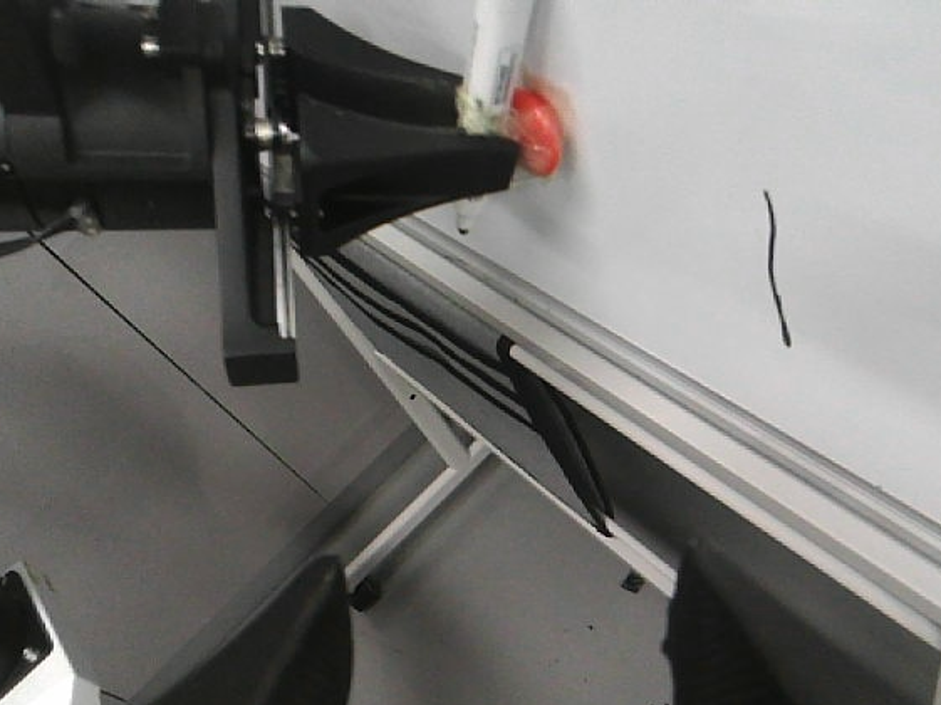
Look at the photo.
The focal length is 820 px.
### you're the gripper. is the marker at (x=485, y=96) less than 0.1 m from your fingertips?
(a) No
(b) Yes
a

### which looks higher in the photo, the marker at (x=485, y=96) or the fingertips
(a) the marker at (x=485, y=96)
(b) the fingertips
a

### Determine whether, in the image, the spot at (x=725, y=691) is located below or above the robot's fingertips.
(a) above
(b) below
b

